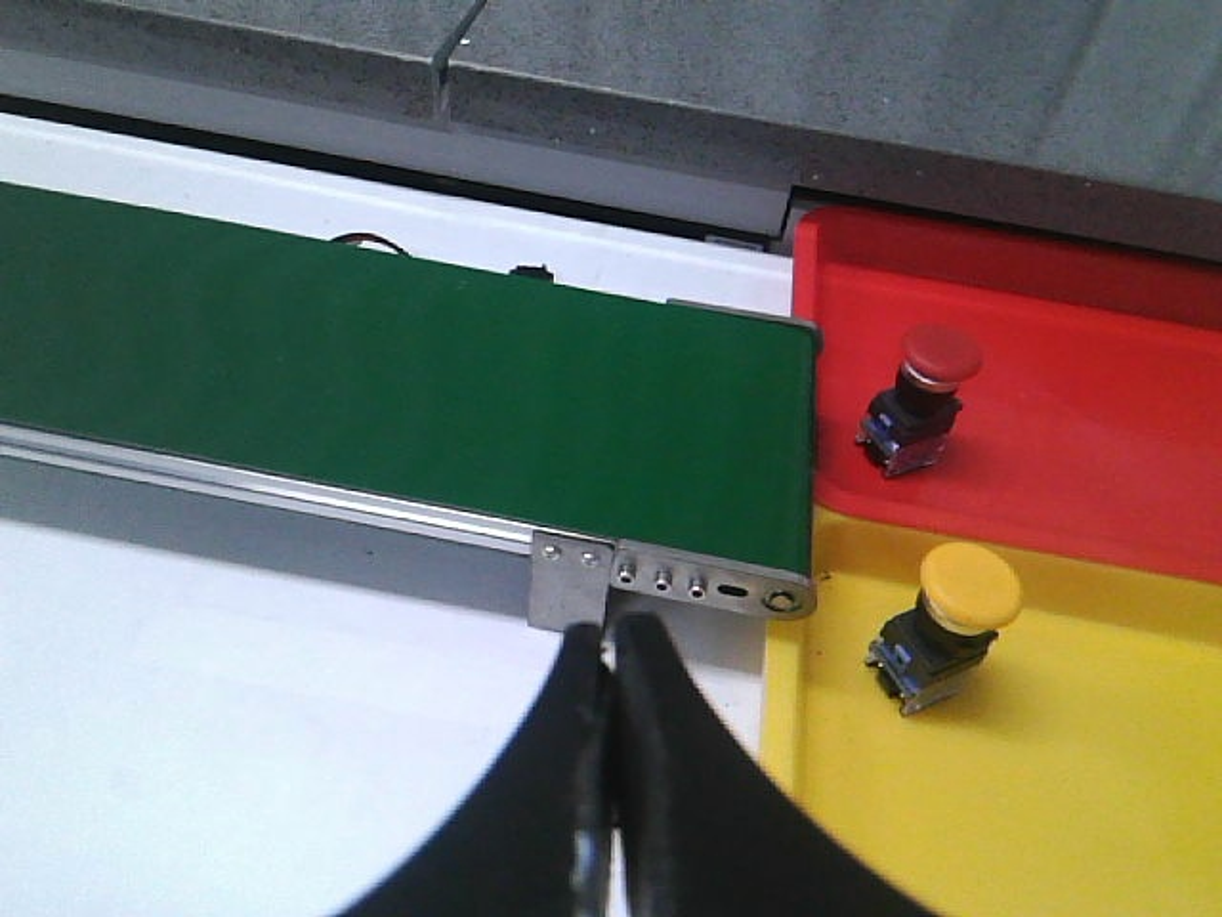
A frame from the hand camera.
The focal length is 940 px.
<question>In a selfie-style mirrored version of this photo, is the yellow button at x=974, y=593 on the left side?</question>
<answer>yes</answer>
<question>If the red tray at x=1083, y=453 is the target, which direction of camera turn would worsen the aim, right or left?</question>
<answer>left</answer>
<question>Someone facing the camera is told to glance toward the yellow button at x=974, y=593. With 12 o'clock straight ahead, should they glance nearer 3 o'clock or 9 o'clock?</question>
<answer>9 o'clock</answer>
